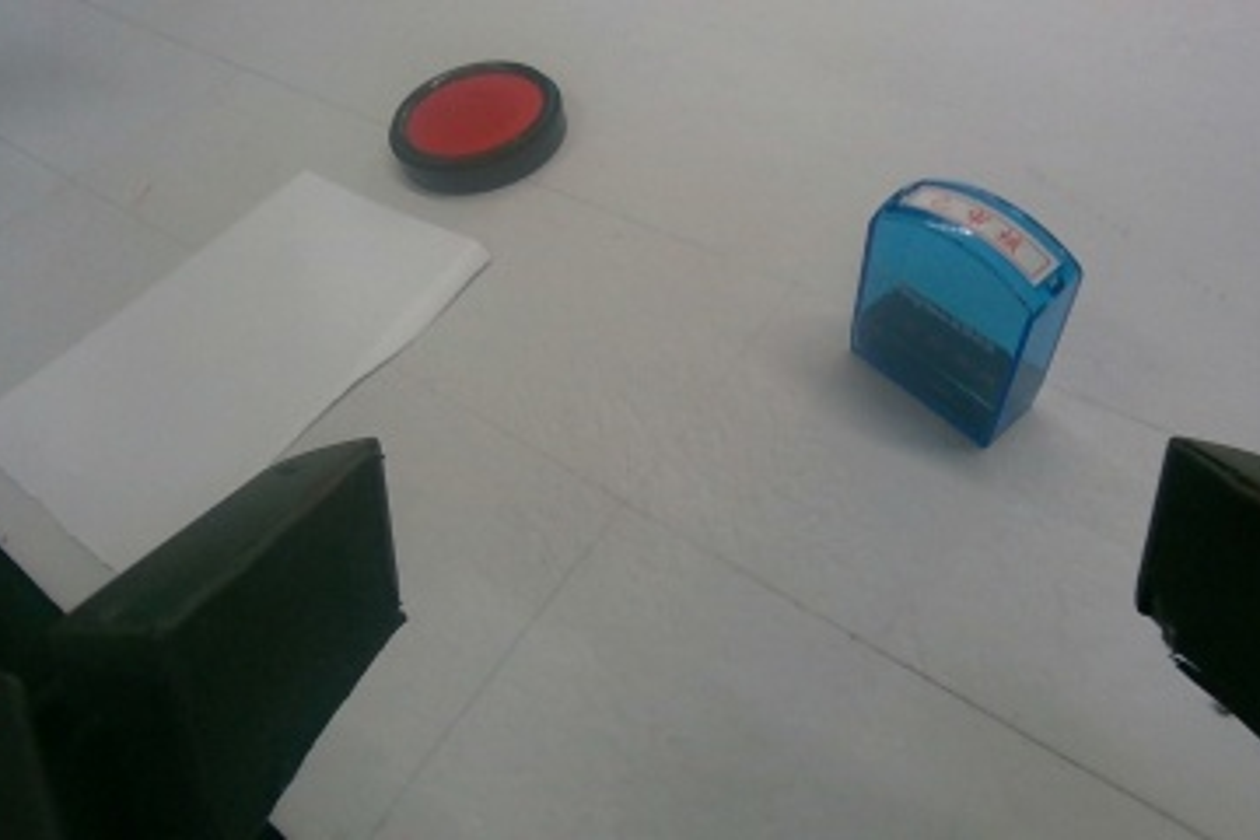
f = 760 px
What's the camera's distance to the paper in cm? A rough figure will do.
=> 26 cm
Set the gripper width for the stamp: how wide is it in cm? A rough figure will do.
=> 6 cm
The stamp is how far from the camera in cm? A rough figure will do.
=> 18 cm
